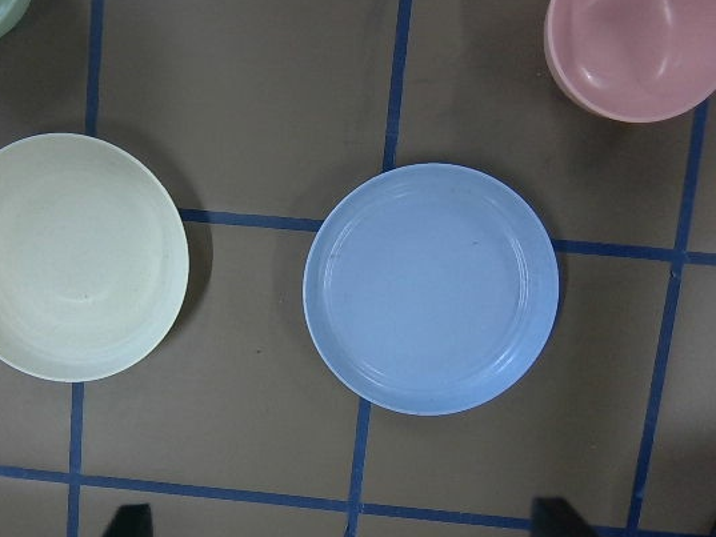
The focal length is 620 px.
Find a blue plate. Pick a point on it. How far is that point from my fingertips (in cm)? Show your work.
Where the fingertips would meet: pixel (339, 519), depth ≈ 16.0 cm
Blue plate: pixel (432, 272), depth ≈ 50.8 cm
Forward = object depth - fingertip depth = 50.8 - 16.0 = 34.8 cm
Right of the fingertips ≈ 10.1 cm
Down from the fingertips ≈ -7.2 cm
Total distance = √(forward² + right² + down²) = √(34.8² + 10.1² + (-7.2)²) = 36.9 cm
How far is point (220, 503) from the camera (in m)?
0.542
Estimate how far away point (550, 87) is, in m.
0.488
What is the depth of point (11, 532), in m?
0.554
